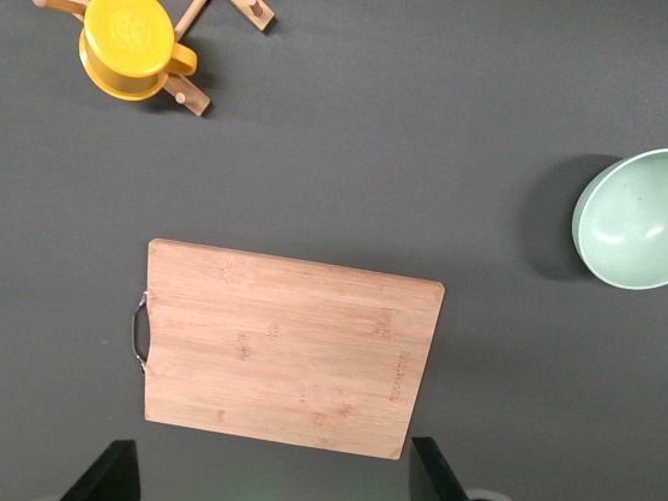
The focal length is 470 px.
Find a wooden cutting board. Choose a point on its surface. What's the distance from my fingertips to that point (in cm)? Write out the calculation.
Where the fingertips would meet: pixel (275, 468), depth ≈ 16.4 cm
Wooden cutting board: pixel (272, 348), depth ≈ 54.5 cm
Ahead = object depth − fingertip depth = 54.5 − 16.4 = 38.1 cm
Right of the fingertips ≈ -2.7 cm
Down from the fingertips ≈ 0.3 cm
Total distance = √(ahead² + right² + down²) = √(38.1² + (-2.7)² + 0.3²) = 38.2 cm
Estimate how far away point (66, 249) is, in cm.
53.2
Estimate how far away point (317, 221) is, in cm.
50.5
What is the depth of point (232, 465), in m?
0.623
